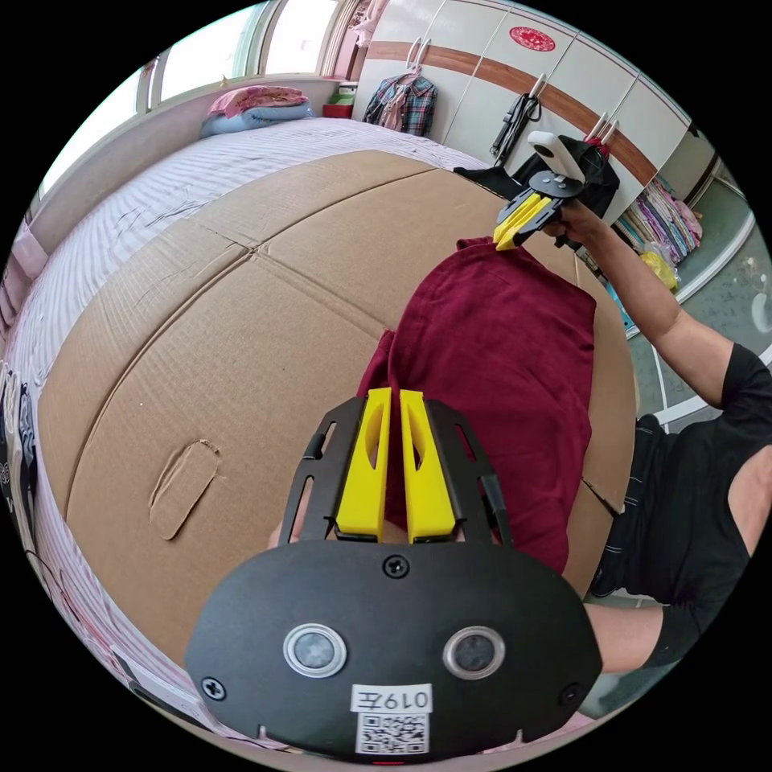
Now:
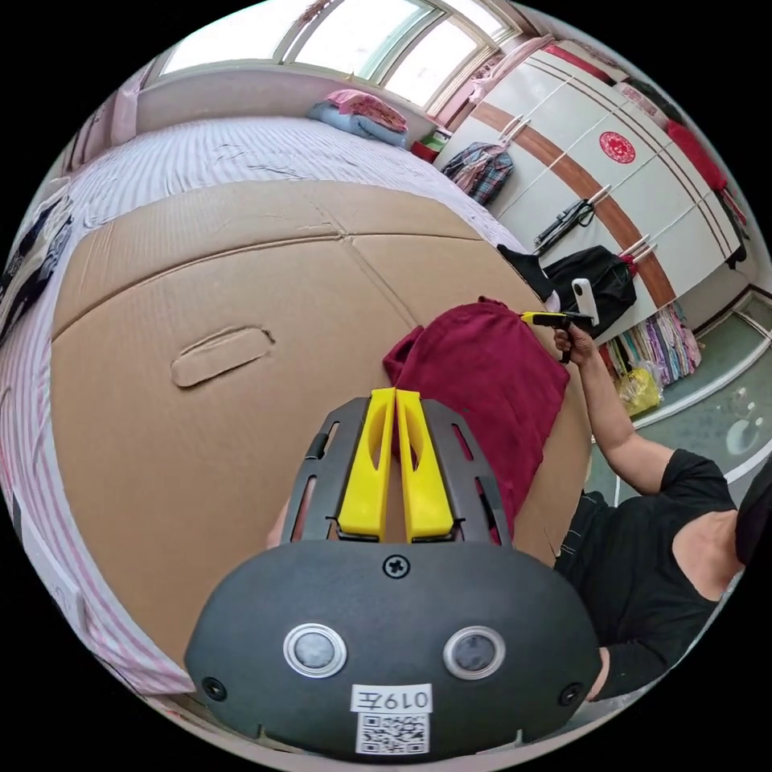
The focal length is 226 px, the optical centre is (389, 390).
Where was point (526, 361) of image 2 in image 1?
[540, 305]
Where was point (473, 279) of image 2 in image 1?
[440, 220]
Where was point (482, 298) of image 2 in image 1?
[461, 243]
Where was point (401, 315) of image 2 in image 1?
[357, 323]
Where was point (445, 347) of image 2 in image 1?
[432, 344]
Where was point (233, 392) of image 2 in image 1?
[209, 528]
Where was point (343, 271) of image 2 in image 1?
[265, 301]
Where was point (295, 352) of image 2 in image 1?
[244, 453]
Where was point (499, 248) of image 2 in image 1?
[457, 171]
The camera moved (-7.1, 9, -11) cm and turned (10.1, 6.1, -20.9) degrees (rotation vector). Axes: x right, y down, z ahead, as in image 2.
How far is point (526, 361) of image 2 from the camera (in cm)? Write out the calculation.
Match in image 1: (540, 305)
Lens distortion: too large to triangulate
Depth ≈ 54.8 cm
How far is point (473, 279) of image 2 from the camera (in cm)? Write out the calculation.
Match in image 1: (440, 220)
Lens distortion: too large to triangulate
Depth ≈ 63.6 cm
